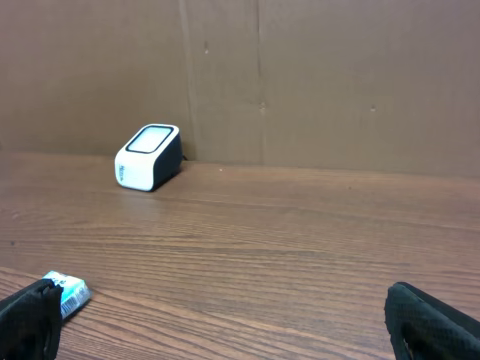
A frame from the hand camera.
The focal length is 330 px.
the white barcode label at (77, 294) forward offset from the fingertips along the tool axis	0.178m
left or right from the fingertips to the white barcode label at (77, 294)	left
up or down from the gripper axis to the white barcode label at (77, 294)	down
